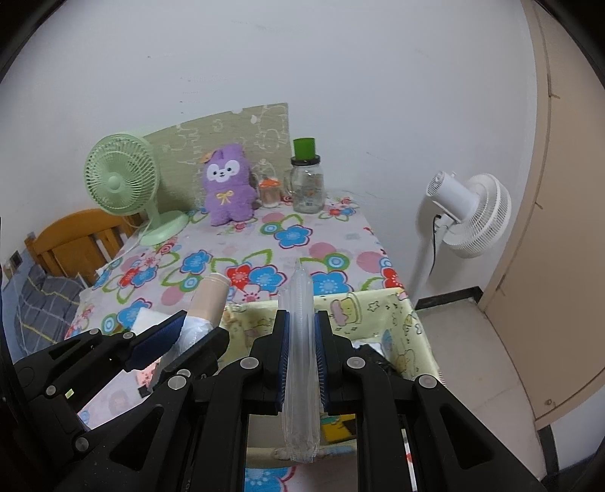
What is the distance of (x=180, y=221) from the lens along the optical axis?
0.600m

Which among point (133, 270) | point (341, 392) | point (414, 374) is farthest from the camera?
point (133, 270)

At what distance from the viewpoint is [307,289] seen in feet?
0.431

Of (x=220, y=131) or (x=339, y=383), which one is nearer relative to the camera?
(x=339, y=383)

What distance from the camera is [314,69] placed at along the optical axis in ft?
1.542

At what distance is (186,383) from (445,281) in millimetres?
1244

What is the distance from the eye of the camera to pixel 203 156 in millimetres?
598

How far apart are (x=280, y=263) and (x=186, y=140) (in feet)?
1.569

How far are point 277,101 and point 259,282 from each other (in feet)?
1.584

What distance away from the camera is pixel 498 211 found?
0.448 metres

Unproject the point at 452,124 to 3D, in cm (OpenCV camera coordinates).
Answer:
(50.4, -44.6, 55.4)

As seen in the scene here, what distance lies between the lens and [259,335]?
0.258 m

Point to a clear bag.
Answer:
[301,303]

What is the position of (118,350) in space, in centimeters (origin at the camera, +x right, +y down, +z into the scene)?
(-10.1, 5.1, 9.3)

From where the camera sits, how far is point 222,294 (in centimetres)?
15.2

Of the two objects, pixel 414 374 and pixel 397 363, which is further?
pixel 397 363

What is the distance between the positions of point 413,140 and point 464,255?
1.285ft

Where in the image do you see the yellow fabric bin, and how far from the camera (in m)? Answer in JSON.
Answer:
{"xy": [382, 314], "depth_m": 0.250}

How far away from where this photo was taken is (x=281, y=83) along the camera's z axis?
19.41 inches
